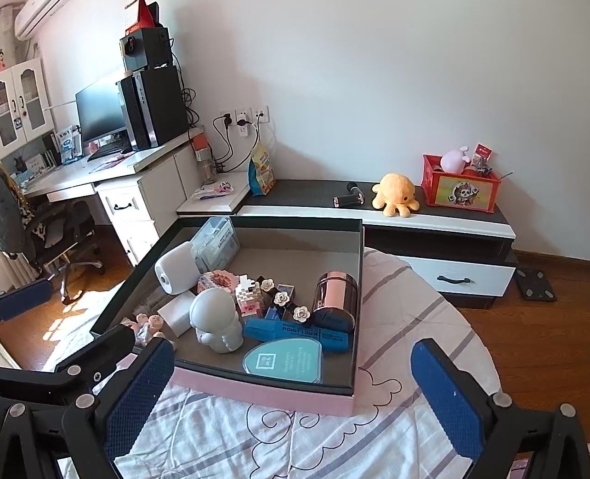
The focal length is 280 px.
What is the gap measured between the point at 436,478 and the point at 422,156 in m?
1.31

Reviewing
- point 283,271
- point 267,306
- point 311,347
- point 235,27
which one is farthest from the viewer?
point 235,27

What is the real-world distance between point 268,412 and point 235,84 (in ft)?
4.48

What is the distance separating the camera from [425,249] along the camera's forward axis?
3.436ft

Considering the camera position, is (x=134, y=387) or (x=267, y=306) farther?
(x=267, y=306)

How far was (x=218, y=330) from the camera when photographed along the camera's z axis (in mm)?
255

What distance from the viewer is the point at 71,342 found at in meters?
0.29

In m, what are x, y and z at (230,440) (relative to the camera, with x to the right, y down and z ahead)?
(-0.056, 0.173, 0.196)

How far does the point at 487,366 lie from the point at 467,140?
1.22m

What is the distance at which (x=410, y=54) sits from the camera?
95.7 centimetres

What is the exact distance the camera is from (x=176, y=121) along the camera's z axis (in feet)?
3.95

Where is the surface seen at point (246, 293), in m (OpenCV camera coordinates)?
(-0.050, 0.056, 0.290)

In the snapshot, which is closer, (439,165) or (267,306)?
(267,306)

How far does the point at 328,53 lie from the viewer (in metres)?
1.04

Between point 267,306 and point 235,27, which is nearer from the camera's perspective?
point 267,306

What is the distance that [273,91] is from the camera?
119.4cm

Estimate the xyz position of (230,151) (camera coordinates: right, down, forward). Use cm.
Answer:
(-32.8, -46.1, 139.5)

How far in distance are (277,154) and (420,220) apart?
0.75m

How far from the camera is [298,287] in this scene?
0.35 meters

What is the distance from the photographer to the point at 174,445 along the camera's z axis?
189 millimetres

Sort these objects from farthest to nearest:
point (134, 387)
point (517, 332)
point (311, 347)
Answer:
point (517, 332)
point (311, 347)
point (134, 387)

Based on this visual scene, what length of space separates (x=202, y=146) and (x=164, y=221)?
16.93 inches
